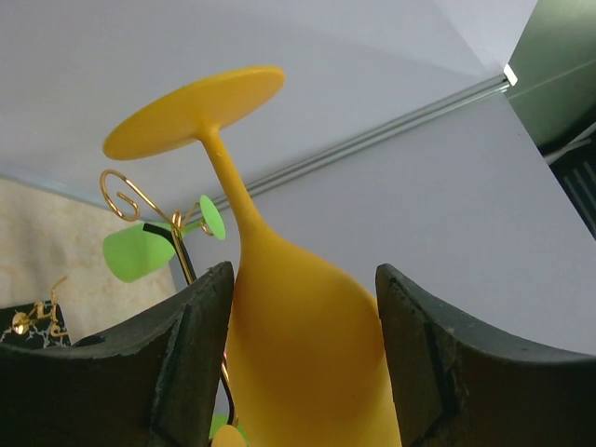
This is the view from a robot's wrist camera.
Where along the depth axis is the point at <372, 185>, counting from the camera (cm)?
90.3
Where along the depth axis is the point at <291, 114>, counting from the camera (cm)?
73.5
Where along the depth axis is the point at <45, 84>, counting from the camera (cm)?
47.0
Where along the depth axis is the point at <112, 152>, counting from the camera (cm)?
15.6
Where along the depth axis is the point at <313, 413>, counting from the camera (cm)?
11.9
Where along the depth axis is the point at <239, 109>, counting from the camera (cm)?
16.2
